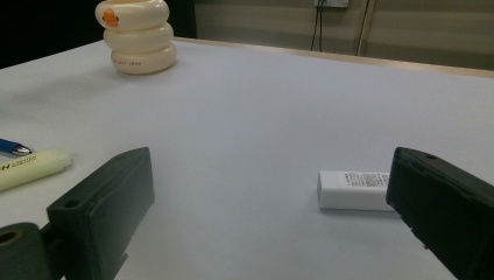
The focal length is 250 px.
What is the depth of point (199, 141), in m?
0.240
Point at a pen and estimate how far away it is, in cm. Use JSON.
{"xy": [14, 148], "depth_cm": 22.9}
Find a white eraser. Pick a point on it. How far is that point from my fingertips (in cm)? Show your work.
Where the fingertips would meet: at (266, 154), depth ≈ 11.2 cm
White eraser: at (348, 189), depth ≈ 15.8 cm
Ahead = object depth − fingertip depth = 15.8 − 11.2 = 4.6 cm
Right of the fingertips ≈ 5.5 cm
Down from the fingertips ≈ 2.5 cm
Distance = √(ahead² + right² + down²) = √(4.6² + 5.5² + 2.5²) = 7.6 cm
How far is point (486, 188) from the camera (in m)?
0.063
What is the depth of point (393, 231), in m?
0.155
